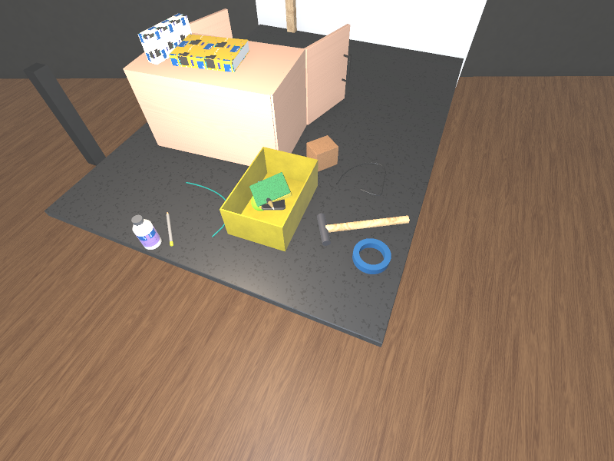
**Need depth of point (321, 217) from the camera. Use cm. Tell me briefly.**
107.8 cm from the camera.

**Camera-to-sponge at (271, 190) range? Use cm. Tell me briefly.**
103.8 cm.

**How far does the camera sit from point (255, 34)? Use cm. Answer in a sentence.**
I'd estimate 194.3 cm.

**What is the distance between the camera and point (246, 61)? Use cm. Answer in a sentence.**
It's 112.0 cm away.

